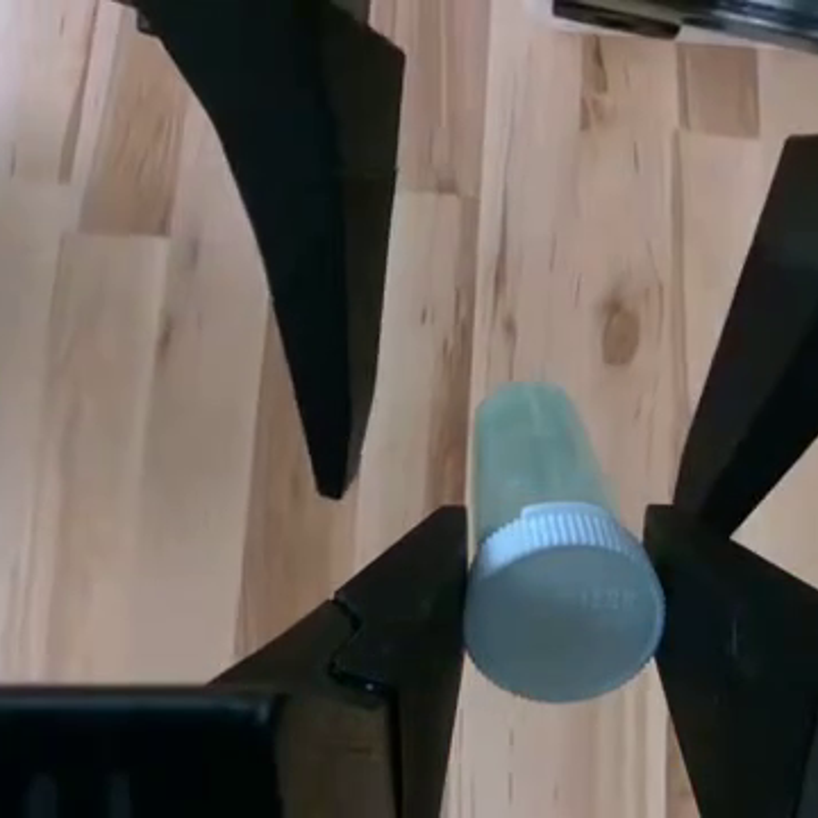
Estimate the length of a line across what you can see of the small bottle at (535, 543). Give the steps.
True span ≈ 2.0 cm
Opposite edges: (478, 543), (637, 543)
Apparent span = 637 - 478 = 159 px
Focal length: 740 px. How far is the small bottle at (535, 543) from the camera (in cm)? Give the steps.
Distance from the camera = focal length * true span / apparent span = 740 * 2.0 / 159 = 9.3 cm
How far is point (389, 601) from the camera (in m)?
0.073
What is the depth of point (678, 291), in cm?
32.9
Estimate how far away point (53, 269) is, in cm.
30.1
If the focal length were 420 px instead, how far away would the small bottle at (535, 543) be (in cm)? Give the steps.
Distance from the camera = focal length * true span / apparent span = 420 * 2.0 / 159 = 5.3 cm
